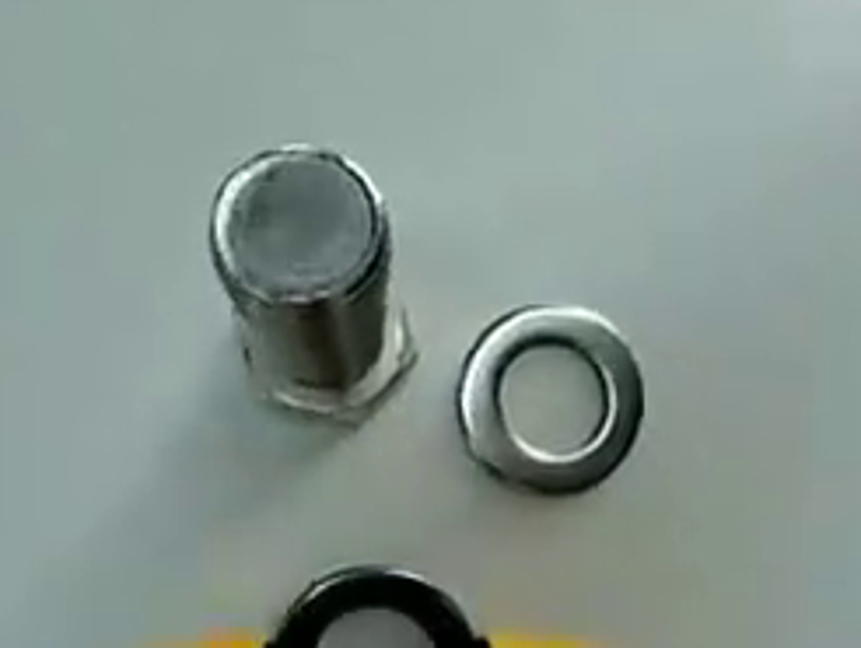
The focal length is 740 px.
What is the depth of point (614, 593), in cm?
13.0
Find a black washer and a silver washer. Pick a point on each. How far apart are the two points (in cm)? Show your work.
Black washer: pixel (341, 593), depth ≈ 12.8 cm
Silver washer: pixel (544, 324), depth ≈ 14.2 cm
Gap in the image plane ≈ 6.3 cm
Depth gap = 14.2 − 12.8 = 1.4 cm
Total distance = √(gap in the image plane² + depth gap²) = √(6.3² + 1.4²) = 6.5 cm
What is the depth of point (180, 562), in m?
0.132
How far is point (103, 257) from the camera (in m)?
0.146
